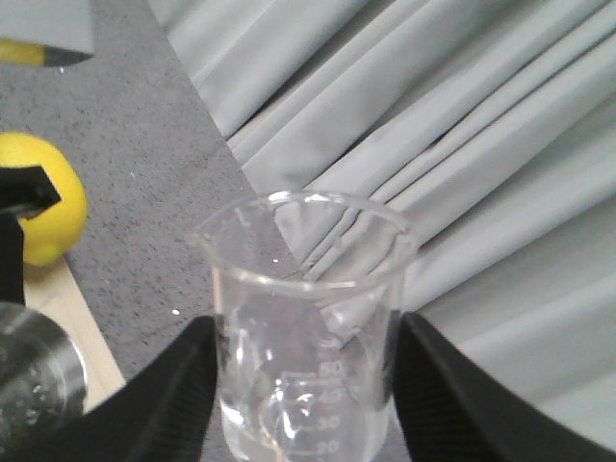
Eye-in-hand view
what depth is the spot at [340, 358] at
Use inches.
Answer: Roughly 4.1 inches from the viewpoint.
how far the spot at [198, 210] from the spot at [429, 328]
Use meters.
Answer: About 0.450 meters.
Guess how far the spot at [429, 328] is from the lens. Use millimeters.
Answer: 105 millimeters or so.
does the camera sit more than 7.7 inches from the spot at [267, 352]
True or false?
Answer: False
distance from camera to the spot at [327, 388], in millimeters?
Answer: The depth is 104 millimeters.
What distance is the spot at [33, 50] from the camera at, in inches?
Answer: 5.2 inches from the camera.
